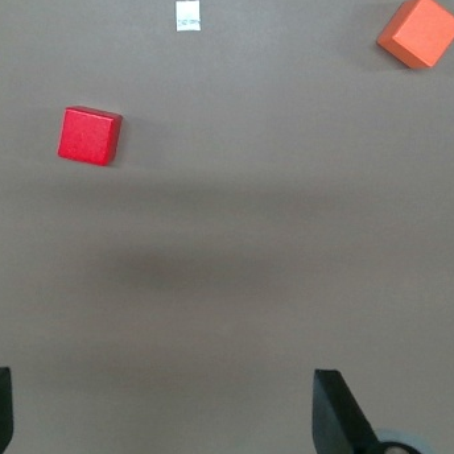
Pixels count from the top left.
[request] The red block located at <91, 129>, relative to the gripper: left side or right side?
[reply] Left
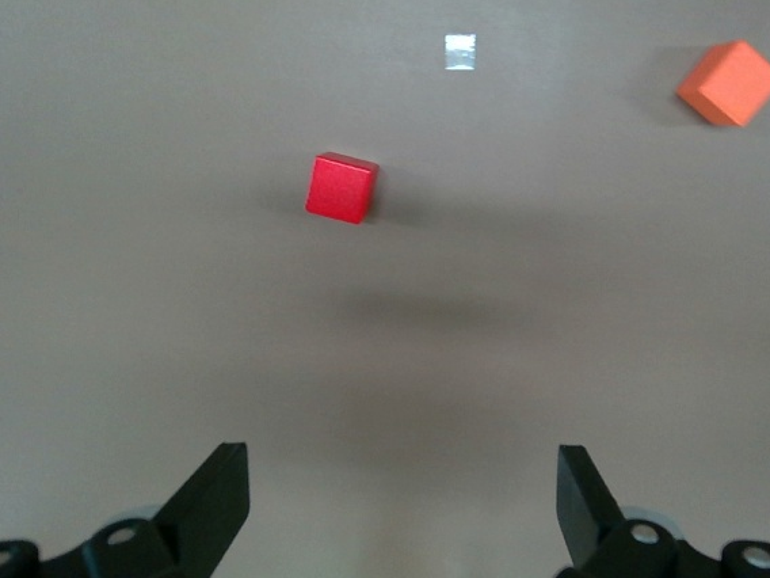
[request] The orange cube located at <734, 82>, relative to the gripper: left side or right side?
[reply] Right
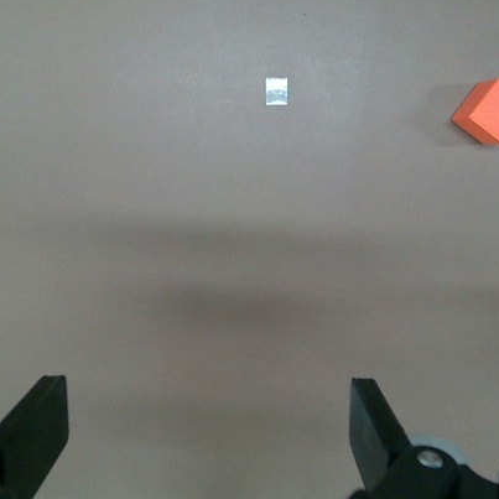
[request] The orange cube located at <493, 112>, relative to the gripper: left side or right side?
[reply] Right
